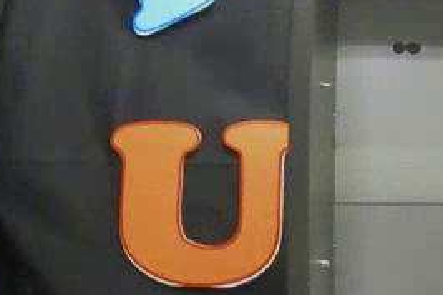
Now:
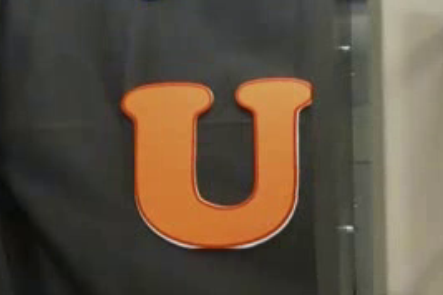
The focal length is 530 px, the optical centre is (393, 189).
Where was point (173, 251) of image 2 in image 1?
[155, 288]
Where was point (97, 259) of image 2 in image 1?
[79, 291]
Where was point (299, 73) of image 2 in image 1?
[285, 116]
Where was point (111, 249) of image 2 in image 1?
[94, 283]
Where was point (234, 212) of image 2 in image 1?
[217, 252]
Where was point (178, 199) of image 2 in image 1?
[162, 237]
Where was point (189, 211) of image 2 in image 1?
[173, 249]
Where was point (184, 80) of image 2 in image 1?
[174, 119]
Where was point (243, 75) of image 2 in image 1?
[230, 116]
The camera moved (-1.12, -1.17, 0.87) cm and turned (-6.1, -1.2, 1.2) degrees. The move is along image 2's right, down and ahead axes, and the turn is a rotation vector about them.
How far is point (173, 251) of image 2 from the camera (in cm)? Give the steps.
In image 1: (155, 288)
Lens distortion: too large to triangulate
Depth by eye ≈ 78.7 cm
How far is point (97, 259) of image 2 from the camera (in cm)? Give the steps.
In image 1: (79, 291)
Lens distortion: too large to triangulate
Depth by eye ≈ 77.4 cm
